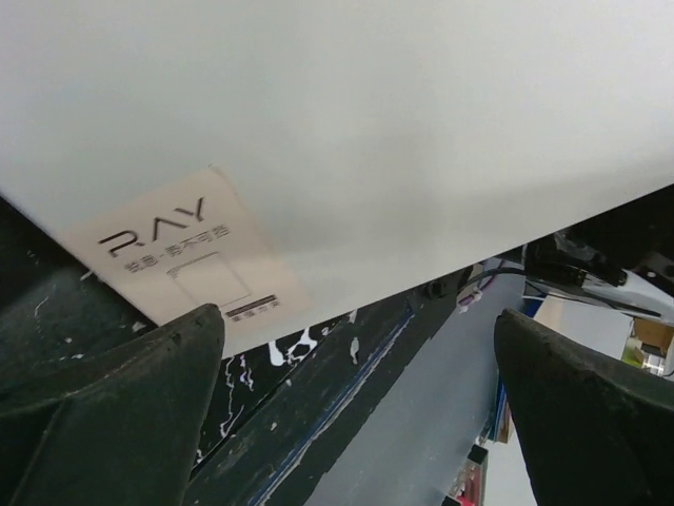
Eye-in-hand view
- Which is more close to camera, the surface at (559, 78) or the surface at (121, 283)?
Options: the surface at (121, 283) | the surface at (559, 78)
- the surface at (559, 78)
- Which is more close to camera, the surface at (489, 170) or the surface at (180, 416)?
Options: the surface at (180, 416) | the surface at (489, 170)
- the surface at (180, 416)
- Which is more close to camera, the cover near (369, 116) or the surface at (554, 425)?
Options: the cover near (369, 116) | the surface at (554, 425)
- the surface at (554, 425)
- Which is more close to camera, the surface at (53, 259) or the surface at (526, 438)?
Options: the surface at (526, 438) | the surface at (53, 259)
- the surface at (526, 438)
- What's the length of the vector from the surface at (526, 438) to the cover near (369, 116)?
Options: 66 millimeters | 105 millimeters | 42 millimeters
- 105 millimeters
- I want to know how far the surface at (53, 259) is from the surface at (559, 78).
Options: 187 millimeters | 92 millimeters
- 187 millimeters
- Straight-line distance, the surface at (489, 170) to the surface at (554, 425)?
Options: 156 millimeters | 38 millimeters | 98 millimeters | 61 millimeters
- 98 millimeters
